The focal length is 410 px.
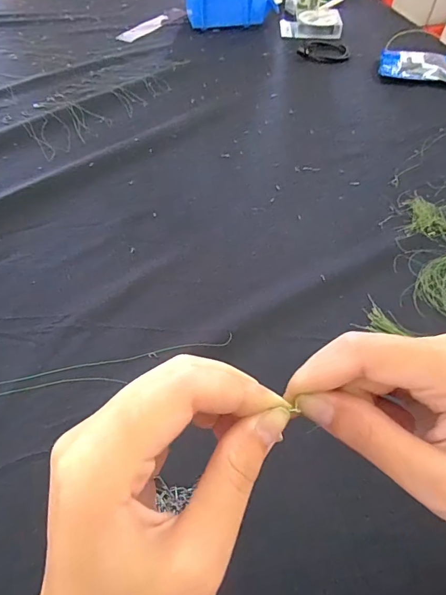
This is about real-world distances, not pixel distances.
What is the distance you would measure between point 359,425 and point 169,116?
59.4 centimetres

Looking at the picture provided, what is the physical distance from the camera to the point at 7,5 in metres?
0.941

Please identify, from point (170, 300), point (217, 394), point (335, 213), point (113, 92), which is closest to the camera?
point (217, 394)

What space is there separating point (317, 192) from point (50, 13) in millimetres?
821

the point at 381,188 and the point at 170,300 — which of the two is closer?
the point at 170,300

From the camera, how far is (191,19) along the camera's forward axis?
2.758 ft

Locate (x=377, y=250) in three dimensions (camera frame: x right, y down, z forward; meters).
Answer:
(0.167, -0.050, 0.455)

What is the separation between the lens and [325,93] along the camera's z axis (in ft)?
2.263

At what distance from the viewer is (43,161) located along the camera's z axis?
0.552 metres

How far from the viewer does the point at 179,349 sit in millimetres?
368

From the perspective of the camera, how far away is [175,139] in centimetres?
58.9

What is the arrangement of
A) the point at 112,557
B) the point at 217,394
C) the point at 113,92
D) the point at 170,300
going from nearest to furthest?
the point at 112,557
the point at 217,394
the point at 170,300
the point at 113,92

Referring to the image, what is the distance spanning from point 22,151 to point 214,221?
0.977 feet

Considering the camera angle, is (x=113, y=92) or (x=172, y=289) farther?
(x=113, y=92)

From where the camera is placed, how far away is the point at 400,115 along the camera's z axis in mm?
641

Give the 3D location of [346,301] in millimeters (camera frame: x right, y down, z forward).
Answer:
(120, 5, 409)

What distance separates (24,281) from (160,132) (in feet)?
1.010

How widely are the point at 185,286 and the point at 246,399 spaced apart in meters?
0.291

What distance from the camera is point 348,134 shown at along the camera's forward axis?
0.614 m

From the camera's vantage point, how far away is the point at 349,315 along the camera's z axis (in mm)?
399

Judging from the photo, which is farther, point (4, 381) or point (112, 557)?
point (4, 381)

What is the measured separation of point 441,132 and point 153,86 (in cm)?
44.7

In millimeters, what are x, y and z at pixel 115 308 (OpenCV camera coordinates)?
(-105, 11, 400)
